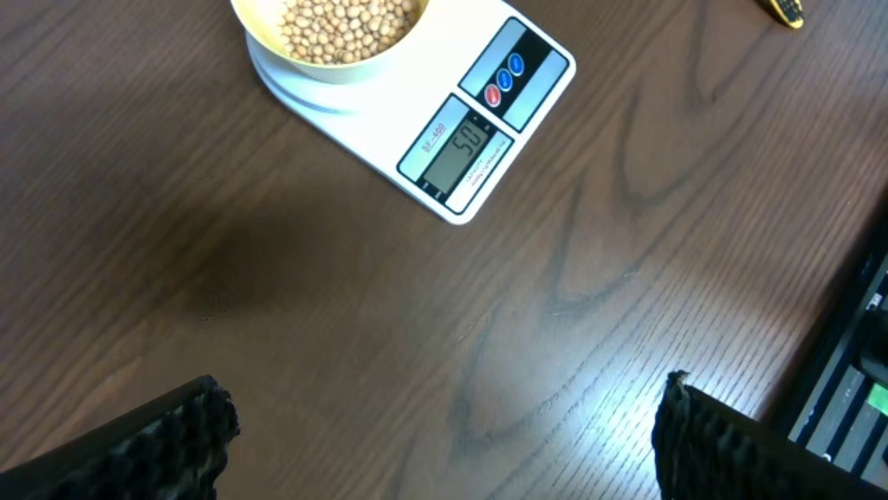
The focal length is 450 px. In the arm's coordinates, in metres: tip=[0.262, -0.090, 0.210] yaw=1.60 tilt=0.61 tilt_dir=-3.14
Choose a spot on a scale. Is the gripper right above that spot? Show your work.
Scale: pixel (436, 120)
Spot straight below the gripper: (440, 347)
Offset right in the image ≈ -0.004 m
Offset up in the image ≈ 0.154 m
Image right, in the arm's axes = (cos(yaw), sin(yaw)) = (cos(1.60), sin(1.60)) = (-0.029, 1.000)
Image up, in the arm's axes = (-sin(yaw), cos(yaw)) = (-1.000, -0.029)
Move = offset right × image right + offset up × image up = -0.004 × (-0.029, 1.000) + 0.154 × (-1.000, -0.029) = (-0.154, -0.008) m
New position = tip + move = (0.262, -0.090) + (-0.154, -0.008) = (0.108, -0.098) m
Distance to move = √((-0.154)² + (-0.008)²) = 0.154 m
Lined up (within 0.02 m)? 0.154 ≥ 0.02, so no
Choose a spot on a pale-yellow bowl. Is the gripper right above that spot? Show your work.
Pale-yellow bowl: pixel (343, 74)
Spot straight below the gripper: (440, 347)
Offset right in the image ≈ -0.059 m
Offset up in the image ≈ 0.162 m
Image right, in the arm's axes = (cos(yaw), sin(yaw)) = (cos(1.60), sin(1.60)) = (-0.029, 1.000)
Image up, in the arm's axes = (-sin(yaw), cos(yaw)) = (-1.000, -0.029)
Move = offset right × image right + offset up × image up = -0.059 × (-0.029, 1.000) + 0.162 × (-1.000, -0.029) = (-0.160, -0.064) m
New position = tip + move = (0.262, -0.090) + (-0.160, -0.064) = (0.102, -0.154) m
Distance to move = √((-0.160)² + (-0.064)²) = 0.172 m
Lined up (within 0.02 m)? 0.172 ≥ 0.02, so no
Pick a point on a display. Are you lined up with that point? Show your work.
Display: pixel (469, 138)
Spot straight below the gripper: (440, 347)
Offset right in the image ≈ 0.019 m
Offset up in the image ≈ 0.144 m
Image right, in the arm's axes = (cos(yaw), sin(yaw)) = (cos(1.60), sin(1.60)) = (-0.029, 1.000)
Image up, in the arm's axes = (-sin(yaw), cos(yaw)) = (-1.000, -0.029)
Move = offset right × image right + offset up × image up = 0.019 × (-0.029, 1.000) + 0.144 × (-1.000, -0.029) = (-0.145, 0.015) m
New position = tip + move = (0.262, -0.090) + (-0.145, 0.015) = (0.117, -0.075) m
Distance to move = √((-0.145)² + 0.015²) = 0.146 m
Lined up (within 0.02 m)? 0.146 ≥ 0.02, so no
